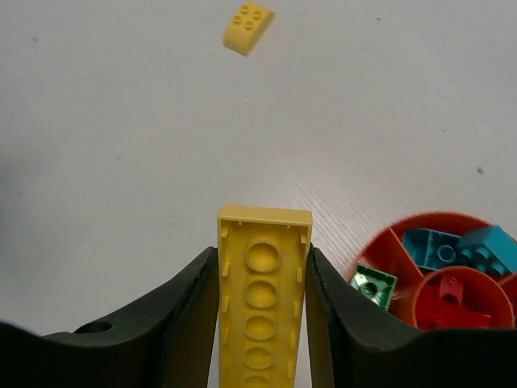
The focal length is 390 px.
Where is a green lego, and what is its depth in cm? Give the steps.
Position in the image: (374, 283)
Edges: (351, 279), (392, 293)
Apparent span = sqrt((392 - 351)^2 + (293 - 279)^2) = 43 px
Real span: about 3.1 cm
Depth = focal length * real span / apparent span = 390 * 3.1 / 43 = 28.1 cm
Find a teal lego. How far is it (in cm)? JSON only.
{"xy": [487, 250], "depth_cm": 27.2}
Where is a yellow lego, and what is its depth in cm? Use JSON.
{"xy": [263, 242], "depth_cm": 13.1}
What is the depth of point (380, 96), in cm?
42.1
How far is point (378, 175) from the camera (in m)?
0.397
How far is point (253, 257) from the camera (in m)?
0.137
